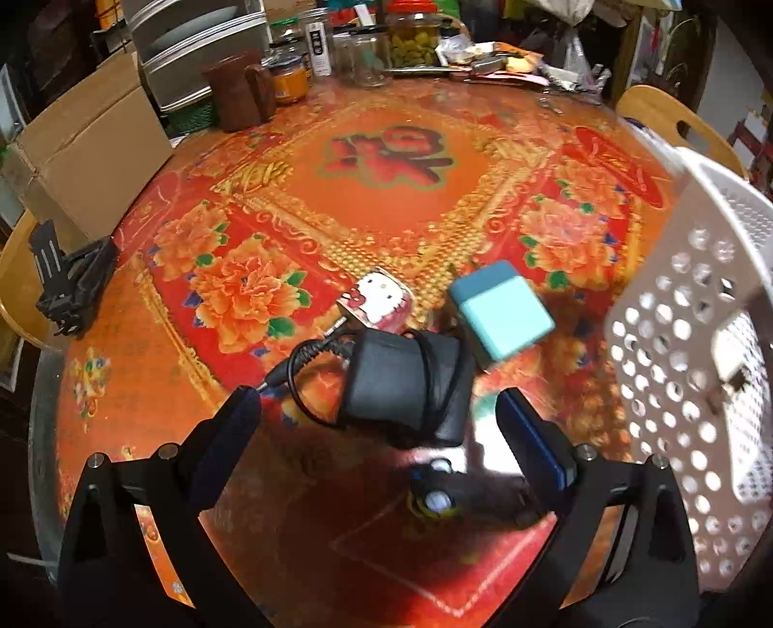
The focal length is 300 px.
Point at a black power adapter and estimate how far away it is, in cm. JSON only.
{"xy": [406, 383], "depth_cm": 11.8}
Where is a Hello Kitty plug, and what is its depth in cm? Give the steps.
Location: (379, 301)
Opposite edges: (363, 323), (399, 280)
Span in the image = √((399 - 363)² + (323 - 280)²) = 56 px
Actual span ≈ 2.9 cm
Distance = focal length × actual span / span in the image = 300 × 2.9 / 56 = 15.5 cm
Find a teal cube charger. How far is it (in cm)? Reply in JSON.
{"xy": [502, 314], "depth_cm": 13.7}
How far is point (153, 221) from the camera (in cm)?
26.0
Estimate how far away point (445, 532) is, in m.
0.115
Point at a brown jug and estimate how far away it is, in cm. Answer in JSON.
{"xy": [232, 92], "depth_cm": 29.3}
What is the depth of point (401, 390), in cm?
11.6
